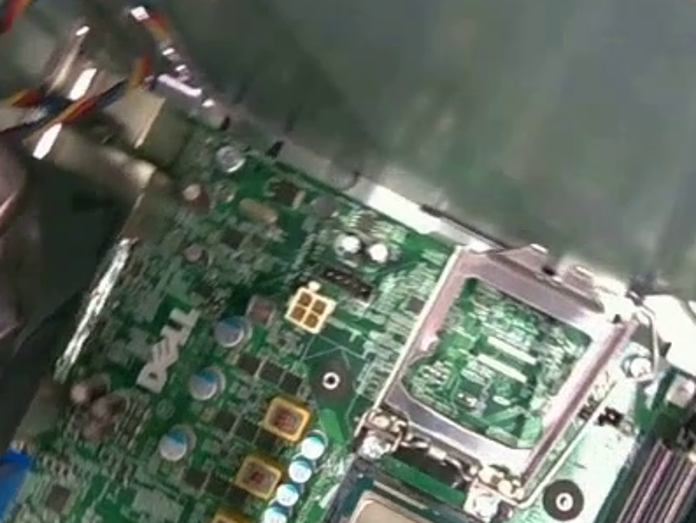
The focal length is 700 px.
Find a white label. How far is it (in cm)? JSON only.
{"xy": [176, 334], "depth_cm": 20.2}
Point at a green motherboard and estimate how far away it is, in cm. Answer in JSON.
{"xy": [195, 497], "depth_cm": 20.1}
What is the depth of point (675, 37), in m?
0.067
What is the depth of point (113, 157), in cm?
17.2
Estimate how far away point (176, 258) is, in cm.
20.3
